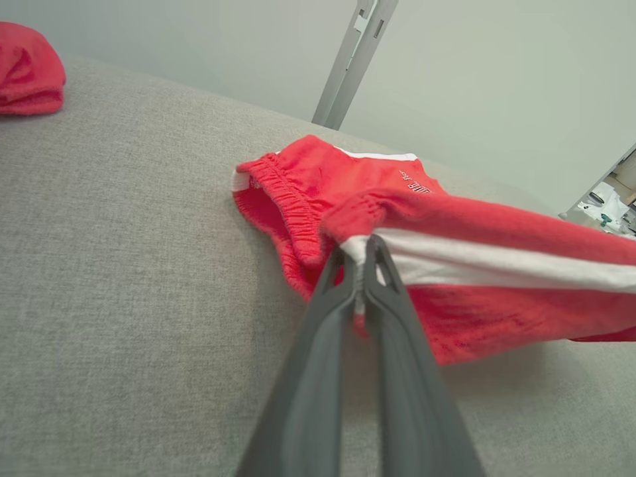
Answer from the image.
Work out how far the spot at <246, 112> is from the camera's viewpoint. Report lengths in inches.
about 15.2 in

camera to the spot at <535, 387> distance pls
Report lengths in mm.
about 242 mm

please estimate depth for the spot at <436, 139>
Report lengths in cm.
about 85.2 cm

